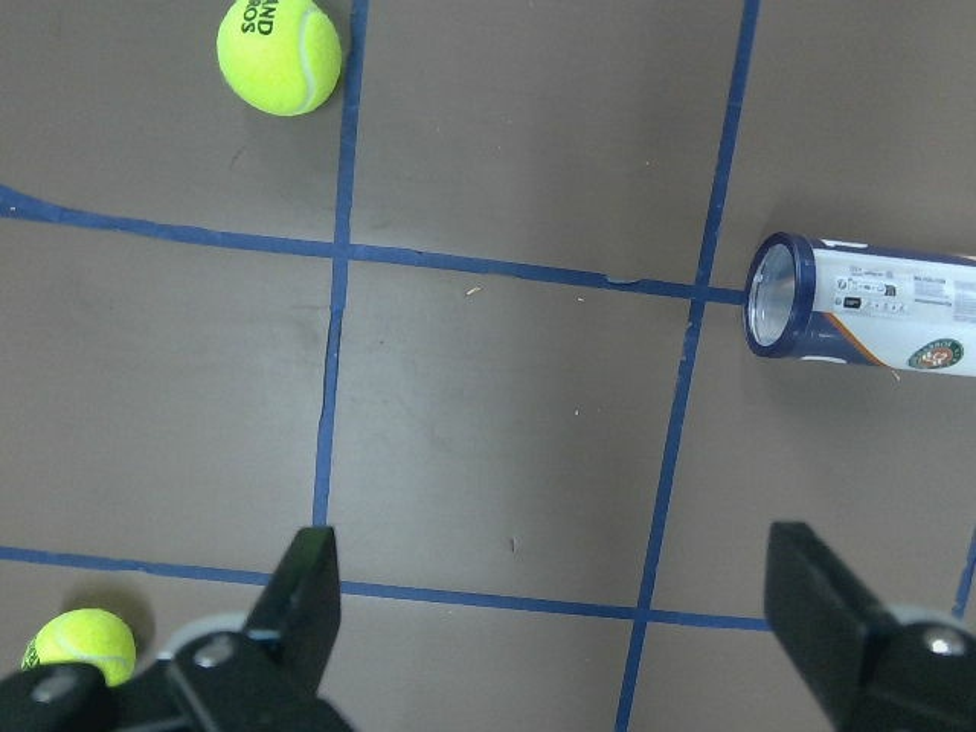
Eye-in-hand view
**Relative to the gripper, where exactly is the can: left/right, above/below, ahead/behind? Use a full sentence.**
The fingertips will meet the can after a gripper-frame move of 0.169 metres to the right, 0.024 metres up and 0.263 metres forward.

